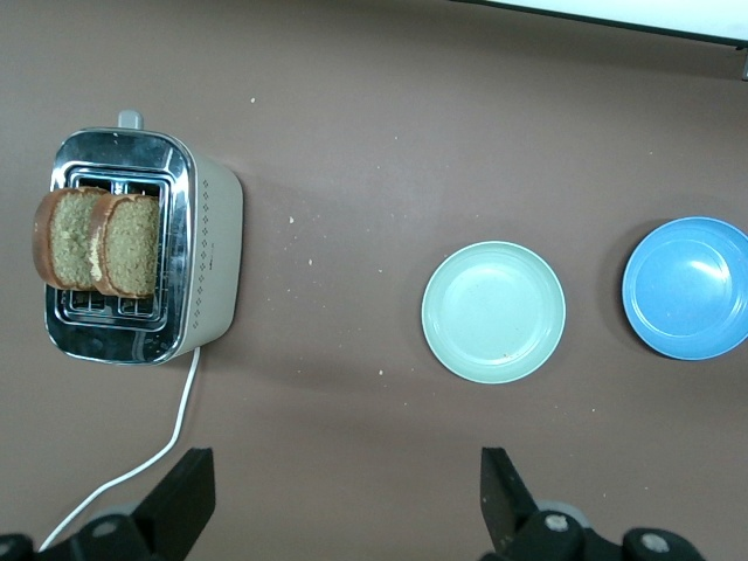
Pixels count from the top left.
Which way should the end effector shift to line up with the slice seen at column 63, row 213, left or right?
A. left
B. right

A.

how far up or down should you move the gripper, in its own frame, to line up on the slice seen at column 63, row 213?
A. down 10.8 cm
B. up 10.8 cm

B.

How far back from the lens is the slice seen at column 63, row 213?
A. 90.9 cm
B. 10.2 cm
C. 43.8 cm
D. 21.1 cm

C.

